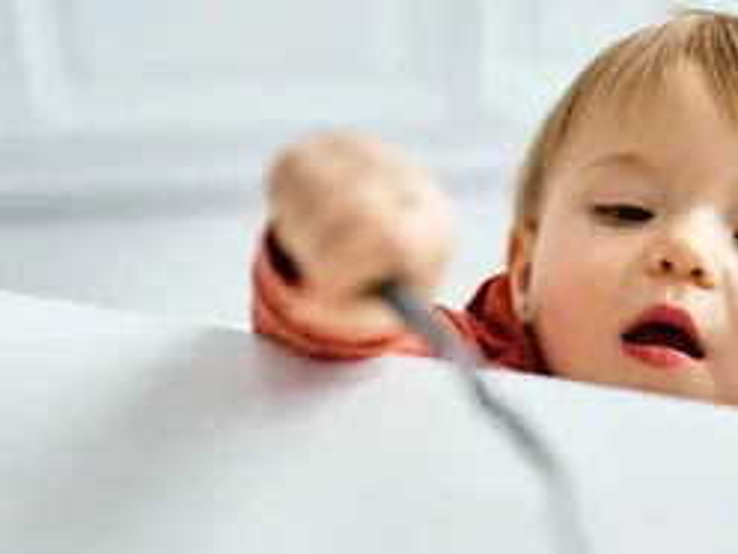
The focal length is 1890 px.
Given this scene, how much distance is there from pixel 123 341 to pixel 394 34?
1811 millimetres

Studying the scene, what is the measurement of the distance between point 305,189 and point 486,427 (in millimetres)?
102

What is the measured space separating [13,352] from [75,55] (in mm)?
1791

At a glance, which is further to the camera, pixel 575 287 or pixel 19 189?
pixel 19 189

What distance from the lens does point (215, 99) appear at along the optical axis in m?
2.42

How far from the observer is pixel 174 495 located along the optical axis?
23.1 inches

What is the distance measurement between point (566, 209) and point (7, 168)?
1.63 m

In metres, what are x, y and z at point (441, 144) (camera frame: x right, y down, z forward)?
(0.10, -0.17, 2.46)

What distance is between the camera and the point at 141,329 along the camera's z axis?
24.4 inches

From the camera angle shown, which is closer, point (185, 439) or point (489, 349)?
point (185, 439)

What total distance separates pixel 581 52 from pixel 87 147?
64 cm

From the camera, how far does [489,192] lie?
2433mm

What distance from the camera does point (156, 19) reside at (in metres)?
2.35

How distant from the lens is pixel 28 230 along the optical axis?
2334mm

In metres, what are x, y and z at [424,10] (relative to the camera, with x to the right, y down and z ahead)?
(0.07, -0.33, 2.37)

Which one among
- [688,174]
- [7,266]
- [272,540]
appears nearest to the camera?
[272,540]

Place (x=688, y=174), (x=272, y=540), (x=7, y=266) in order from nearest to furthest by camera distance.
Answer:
(x=272, y=540), (x=688, y=174), (x=7, y=266)

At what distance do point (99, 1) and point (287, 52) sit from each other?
24 cm

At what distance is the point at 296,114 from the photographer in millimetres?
2441

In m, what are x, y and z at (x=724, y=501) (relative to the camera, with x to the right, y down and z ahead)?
(0.11, 0.07, 0.57)

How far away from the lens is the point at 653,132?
0.86 m

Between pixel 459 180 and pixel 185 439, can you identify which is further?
pixel 459 180

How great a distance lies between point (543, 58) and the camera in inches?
95.6
